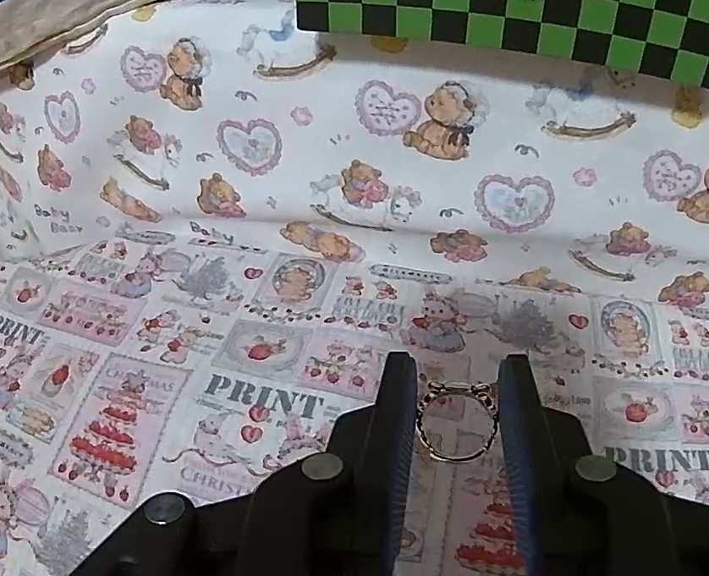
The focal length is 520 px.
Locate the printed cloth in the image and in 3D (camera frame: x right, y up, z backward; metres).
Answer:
[133, 431], at (-0.102, -0.066, -0.215)

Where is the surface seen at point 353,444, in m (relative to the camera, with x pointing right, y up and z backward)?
(-0.001, -0.029, -0.093)

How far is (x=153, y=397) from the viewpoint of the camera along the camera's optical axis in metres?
0.23

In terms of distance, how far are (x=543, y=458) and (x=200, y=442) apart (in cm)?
16.6

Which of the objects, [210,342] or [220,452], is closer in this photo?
[220,452]

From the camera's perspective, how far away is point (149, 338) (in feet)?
0.84

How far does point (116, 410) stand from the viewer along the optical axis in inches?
8.82

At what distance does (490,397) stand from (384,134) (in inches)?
4.98

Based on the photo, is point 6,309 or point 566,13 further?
point 6,309

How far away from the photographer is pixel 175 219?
304mm

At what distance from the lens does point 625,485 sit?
2.68 inches

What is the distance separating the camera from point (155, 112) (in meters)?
0.26

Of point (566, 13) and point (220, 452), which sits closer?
point (566, 13)

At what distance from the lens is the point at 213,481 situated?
0.20 m

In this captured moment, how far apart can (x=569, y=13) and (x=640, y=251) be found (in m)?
0.13

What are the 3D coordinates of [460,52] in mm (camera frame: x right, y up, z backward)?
(41, 96, -193)

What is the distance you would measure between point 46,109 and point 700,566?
35.8 cm

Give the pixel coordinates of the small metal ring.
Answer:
[452,420]

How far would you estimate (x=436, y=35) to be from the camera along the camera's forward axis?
6.79 inches
